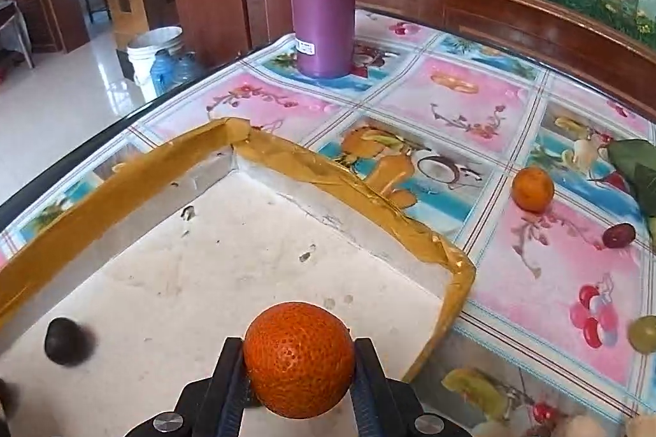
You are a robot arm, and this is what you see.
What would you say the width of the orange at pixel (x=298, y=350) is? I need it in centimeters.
~3.1 cm
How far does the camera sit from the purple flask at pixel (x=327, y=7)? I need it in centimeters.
~32.5 cm
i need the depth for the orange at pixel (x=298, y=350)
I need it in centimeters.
~10.3 cm
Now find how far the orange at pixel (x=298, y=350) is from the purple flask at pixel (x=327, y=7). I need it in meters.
~0.341 m
